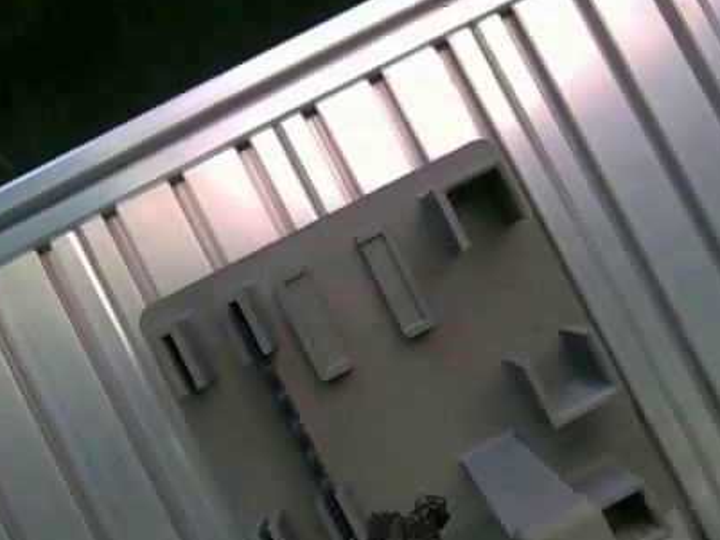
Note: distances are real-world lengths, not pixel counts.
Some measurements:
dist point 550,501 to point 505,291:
13.8 centimetres.
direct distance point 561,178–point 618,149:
3.5 centimetres.
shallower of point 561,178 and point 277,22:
Point 561,178.
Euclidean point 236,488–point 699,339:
25.4 centimetres.
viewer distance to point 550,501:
25.2 centimetres.
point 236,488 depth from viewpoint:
36.6 centimetres.
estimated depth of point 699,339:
37.7 centimetres.
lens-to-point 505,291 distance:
37.0 centimetres.
